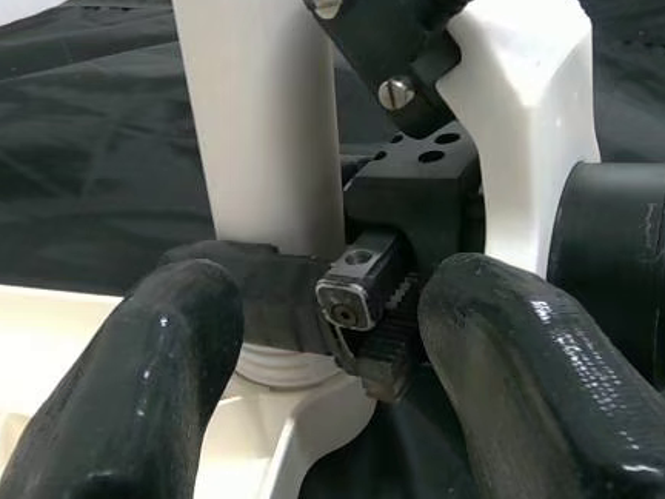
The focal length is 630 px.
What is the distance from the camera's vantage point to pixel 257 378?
0.565 ft

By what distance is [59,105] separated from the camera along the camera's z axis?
1.151 feet

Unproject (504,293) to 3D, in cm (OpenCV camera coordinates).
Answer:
(2.1, 0.5, 7.8)

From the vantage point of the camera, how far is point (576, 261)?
0.394 ft

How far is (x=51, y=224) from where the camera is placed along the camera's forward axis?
0.284 metres

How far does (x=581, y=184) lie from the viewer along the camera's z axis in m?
0.125

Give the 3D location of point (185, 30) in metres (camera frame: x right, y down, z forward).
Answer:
(-0.031, -0.046, 0.129)

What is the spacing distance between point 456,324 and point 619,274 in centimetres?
4.6

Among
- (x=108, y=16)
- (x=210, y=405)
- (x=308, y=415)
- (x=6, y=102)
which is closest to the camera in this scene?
(x=210, y=405)

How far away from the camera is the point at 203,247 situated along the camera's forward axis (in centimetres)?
15.5

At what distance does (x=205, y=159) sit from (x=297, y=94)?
29 mm

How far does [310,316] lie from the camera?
0.136 meters

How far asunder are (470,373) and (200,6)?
87 mm

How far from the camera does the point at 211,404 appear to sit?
0.282 ft

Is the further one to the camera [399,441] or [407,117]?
[399,441]

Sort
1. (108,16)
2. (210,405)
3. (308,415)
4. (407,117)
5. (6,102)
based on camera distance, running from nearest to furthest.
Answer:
(210,405) → (407,117) → (308,415) → (6,102) → (108,16)

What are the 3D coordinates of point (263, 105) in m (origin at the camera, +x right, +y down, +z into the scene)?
(-0.015, -0.031, 0.132)

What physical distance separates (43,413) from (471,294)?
0.054 meters

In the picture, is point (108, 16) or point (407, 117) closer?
point (407, 117)

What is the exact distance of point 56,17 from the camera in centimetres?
52.6

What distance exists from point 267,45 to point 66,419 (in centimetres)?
8.8

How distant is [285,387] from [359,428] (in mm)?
37

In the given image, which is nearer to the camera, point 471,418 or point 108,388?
point 108,388
